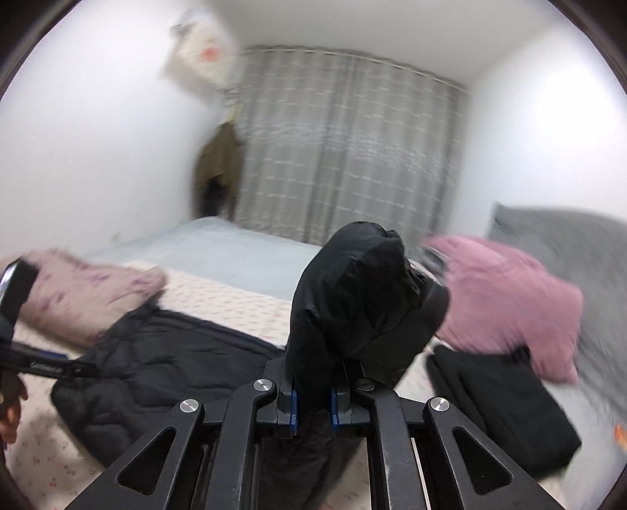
What's the depth of the folded black garment at (497, 404) in this frame, in centimeters? Digits only. Not visible? Then just say "none". -> 29
Is the hanging coat farther from the camera than the surface at (327, 319), or is it the other way around? Not visible? Then just say "none". -> hanging coat
The surface at (317, 109) and the jacket at (352, 294): which one is nearer to the camera? Not visible? Then just say "none". -> jacket at (352, 294)
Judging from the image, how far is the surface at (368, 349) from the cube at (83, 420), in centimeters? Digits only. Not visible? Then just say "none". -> none
